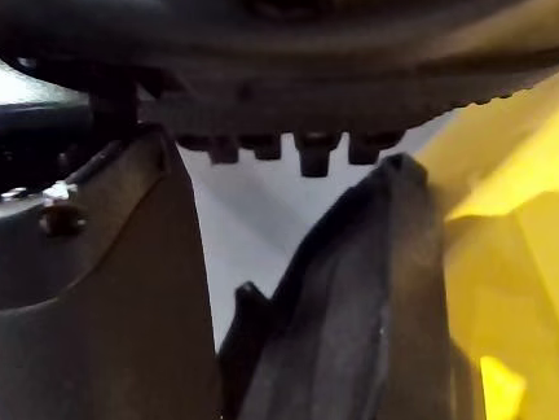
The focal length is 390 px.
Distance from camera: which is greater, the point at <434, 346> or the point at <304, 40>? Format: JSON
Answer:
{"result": "point at <434, 346>"}
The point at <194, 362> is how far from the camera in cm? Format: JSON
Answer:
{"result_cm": 7.3}
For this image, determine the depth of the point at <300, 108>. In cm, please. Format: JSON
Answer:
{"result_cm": 7.2}
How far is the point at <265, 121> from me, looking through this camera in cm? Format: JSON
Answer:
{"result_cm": 7.6}
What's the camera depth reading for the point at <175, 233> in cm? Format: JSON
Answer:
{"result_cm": 6.7}
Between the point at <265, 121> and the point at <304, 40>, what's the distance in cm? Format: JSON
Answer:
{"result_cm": 2.3}
